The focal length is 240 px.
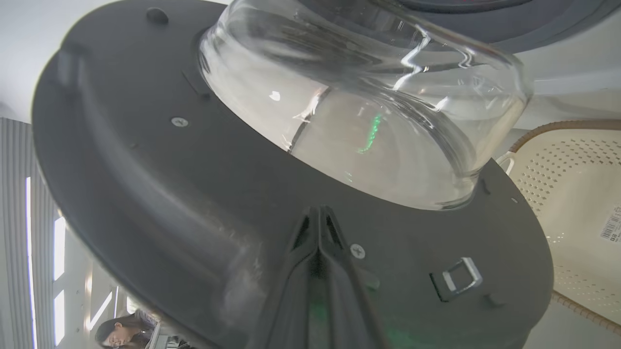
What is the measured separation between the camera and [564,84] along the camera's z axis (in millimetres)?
286

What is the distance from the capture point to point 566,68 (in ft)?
0.875

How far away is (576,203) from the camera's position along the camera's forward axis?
324 millimetres
